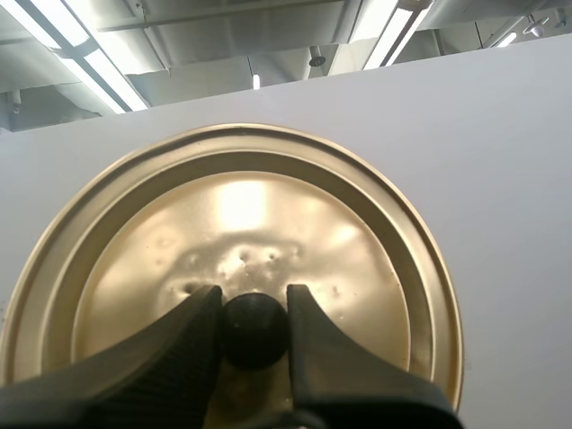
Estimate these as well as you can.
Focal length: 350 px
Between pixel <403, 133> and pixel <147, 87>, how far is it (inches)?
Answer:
112.9 in
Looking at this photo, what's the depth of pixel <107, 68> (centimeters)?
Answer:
225.0 cm
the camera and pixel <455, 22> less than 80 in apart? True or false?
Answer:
false
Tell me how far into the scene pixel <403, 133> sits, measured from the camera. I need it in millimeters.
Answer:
434 mm
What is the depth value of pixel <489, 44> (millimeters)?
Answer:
3125 mm
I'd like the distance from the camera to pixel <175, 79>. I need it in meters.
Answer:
2.854 m
